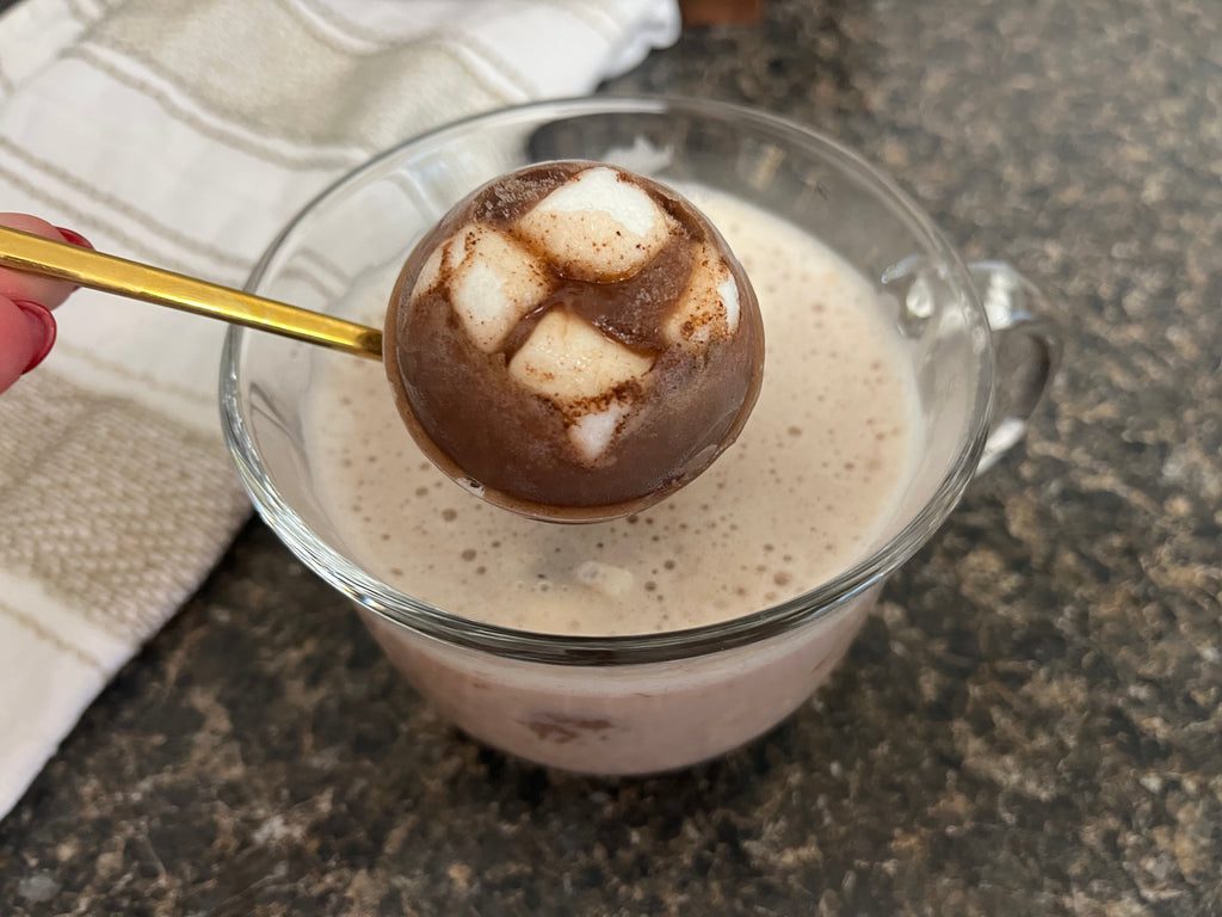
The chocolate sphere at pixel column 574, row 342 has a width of 5 cm.
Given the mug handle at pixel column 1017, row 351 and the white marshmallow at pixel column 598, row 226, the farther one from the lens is the mug handle.
